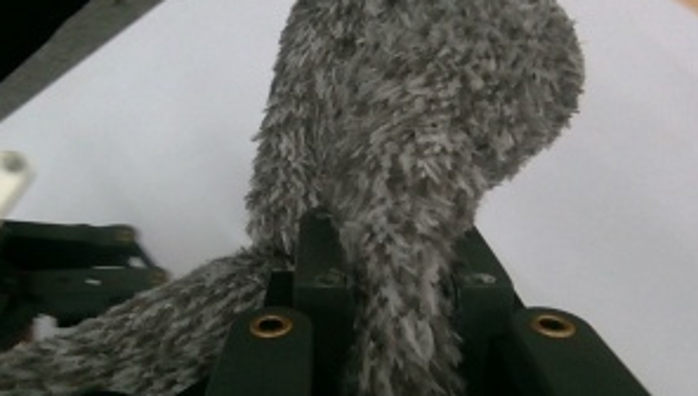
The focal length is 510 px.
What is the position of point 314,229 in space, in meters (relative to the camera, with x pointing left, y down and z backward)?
(0.006, 0.006, -0.094)

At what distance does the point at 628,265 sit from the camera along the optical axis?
0.257m

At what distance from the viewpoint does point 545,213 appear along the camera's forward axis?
274 mm

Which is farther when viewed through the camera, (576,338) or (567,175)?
(567,175)

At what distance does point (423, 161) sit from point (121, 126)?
0.312 m

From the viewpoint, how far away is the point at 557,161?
284mm

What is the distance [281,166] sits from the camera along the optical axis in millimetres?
113

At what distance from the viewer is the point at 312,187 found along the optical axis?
0.352 feet

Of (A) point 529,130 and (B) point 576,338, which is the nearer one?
(B) point 576,338

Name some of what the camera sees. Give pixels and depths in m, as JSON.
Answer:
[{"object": "cloth", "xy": [416, 74], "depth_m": 0.097}]

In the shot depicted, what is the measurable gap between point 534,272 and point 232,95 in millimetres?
217

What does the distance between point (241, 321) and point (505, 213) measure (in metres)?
0.230

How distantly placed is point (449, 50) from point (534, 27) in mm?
18

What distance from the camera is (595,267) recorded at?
25.9 centimetres

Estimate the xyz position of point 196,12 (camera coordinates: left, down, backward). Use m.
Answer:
(0.110, -0.134, -0.372)

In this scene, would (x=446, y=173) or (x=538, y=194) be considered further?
(x=538, y=194)

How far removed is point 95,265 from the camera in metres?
0.200

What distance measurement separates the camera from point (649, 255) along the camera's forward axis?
0.257m
